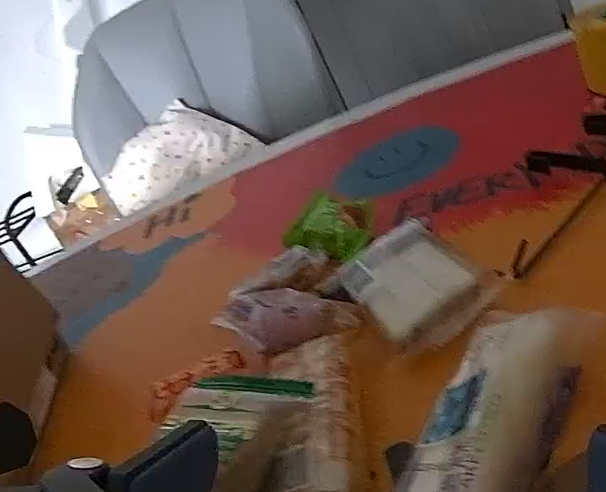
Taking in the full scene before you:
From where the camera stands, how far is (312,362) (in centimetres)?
26.7

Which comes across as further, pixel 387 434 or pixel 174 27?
pixel 174 27

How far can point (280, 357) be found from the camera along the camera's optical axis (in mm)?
282

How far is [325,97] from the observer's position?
991 mm

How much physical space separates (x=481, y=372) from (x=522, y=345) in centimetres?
1.8

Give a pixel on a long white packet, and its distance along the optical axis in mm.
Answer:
(481, 439), 189 mm

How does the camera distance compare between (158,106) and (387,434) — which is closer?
(387,434)

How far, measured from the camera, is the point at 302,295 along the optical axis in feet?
1.05

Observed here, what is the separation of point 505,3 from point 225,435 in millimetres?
1907

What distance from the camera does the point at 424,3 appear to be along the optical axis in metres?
1.84

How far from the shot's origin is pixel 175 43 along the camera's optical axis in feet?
3.61

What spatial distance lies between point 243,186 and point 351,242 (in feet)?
0.66

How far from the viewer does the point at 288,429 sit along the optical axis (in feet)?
0.79

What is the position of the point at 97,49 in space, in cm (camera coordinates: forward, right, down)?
(110.3, -39.2, -36.5)

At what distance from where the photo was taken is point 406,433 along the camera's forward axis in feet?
0.81

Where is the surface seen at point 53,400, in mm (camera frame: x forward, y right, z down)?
(404, -174, 103)

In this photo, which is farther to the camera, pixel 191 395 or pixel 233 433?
pixel 191 395

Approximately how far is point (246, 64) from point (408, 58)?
1.00 metres
